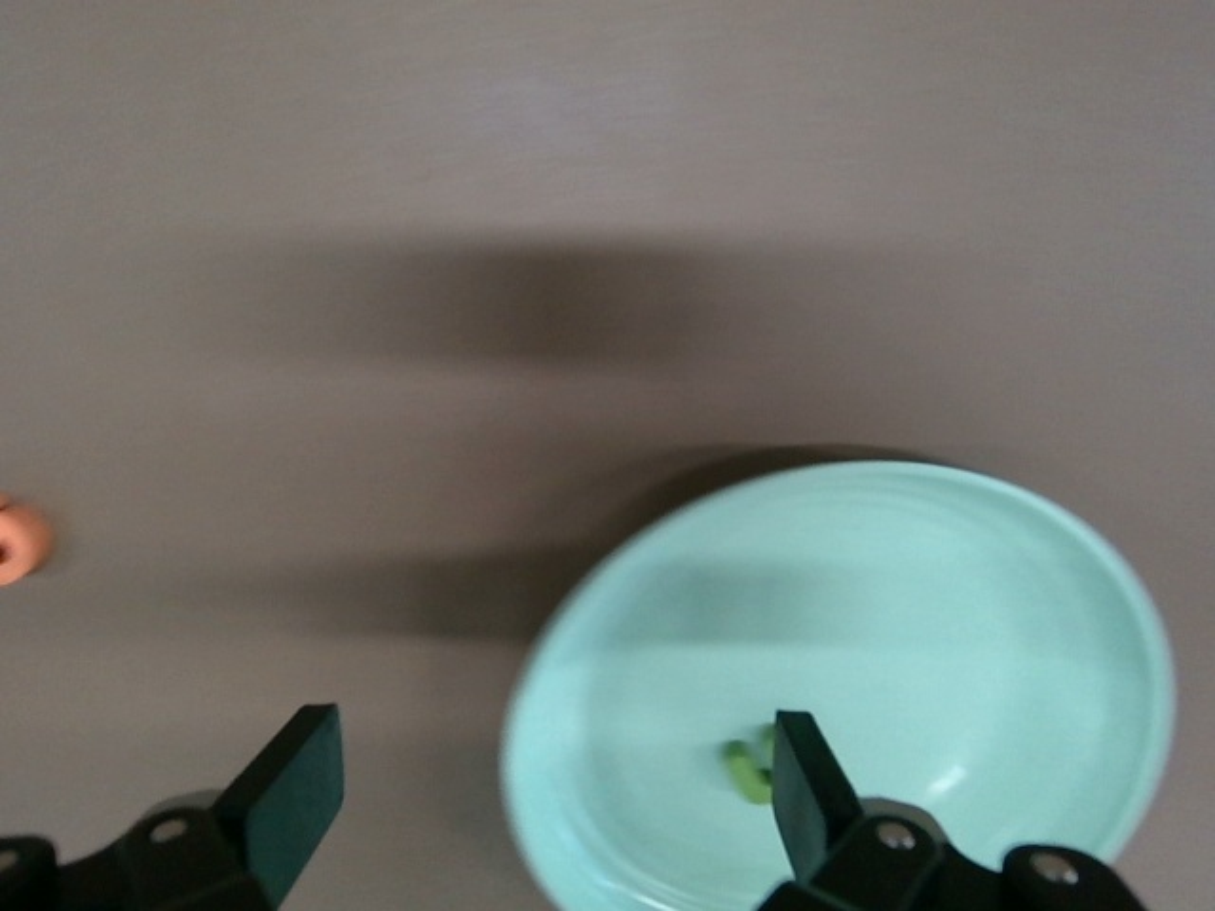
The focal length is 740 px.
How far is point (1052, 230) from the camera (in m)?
0.196
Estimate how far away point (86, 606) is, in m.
0.228
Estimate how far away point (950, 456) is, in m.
0.217
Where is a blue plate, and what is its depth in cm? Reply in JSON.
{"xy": [972, 646], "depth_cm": 23.3}
